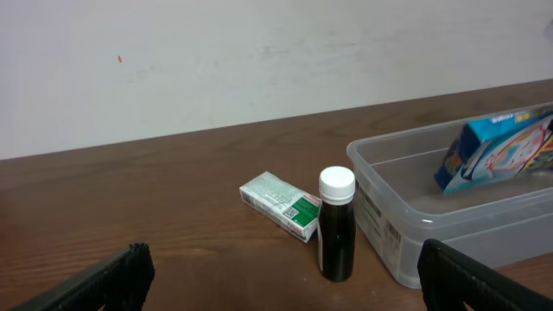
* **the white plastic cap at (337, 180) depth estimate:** 228 mm
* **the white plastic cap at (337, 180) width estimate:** 28 mm
